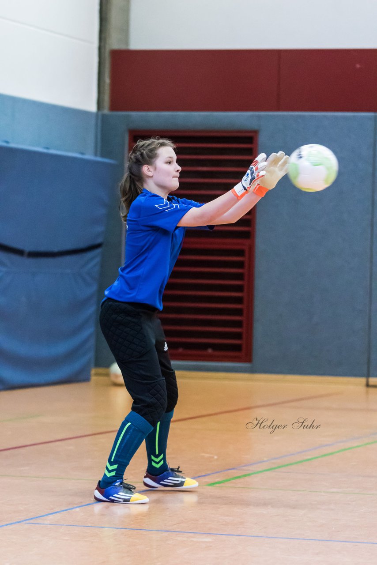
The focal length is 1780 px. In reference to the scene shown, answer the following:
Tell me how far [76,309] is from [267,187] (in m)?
10.7

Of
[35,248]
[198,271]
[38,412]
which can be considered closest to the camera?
[38,412]

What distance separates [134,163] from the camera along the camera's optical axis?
8859mm

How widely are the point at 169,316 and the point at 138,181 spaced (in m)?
12.0

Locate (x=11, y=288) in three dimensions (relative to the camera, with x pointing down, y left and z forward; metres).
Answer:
(0.06, 1.72, 17.23)

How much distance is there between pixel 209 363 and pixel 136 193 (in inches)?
461

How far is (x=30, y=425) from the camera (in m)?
13.4

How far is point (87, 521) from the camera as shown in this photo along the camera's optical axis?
25.0ft

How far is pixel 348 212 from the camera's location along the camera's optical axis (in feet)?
65.9

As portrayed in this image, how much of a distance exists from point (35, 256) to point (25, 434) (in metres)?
5.30

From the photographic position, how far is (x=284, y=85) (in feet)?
67.1

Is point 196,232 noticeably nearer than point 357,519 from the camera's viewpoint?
No

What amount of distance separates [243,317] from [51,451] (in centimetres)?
954

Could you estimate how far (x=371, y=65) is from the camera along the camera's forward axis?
66.1ft

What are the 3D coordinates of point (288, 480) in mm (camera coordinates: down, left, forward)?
(1068, -538, 9617)

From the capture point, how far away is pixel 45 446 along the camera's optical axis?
11570 millimetres

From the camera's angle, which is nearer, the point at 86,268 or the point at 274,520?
the point at 274,520

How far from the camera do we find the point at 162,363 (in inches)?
349

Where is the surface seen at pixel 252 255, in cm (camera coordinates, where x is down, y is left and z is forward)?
(-31, -74, 2045)

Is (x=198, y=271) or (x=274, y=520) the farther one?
(x=198, y=271)

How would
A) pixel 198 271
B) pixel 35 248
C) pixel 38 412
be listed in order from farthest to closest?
1. pixel 198 271
2. pixel 35 248
3. pixel 38 412

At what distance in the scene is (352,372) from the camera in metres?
20.1

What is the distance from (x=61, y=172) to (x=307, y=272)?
3.79 m
